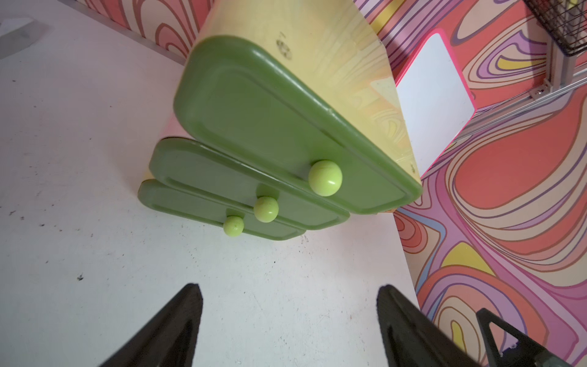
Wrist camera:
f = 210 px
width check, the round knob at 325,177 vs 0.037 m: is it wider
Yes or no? no
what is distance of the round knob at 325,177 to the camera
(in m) 0.14 m
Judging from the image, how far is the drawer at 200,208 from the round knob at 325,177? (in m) 0.15 m
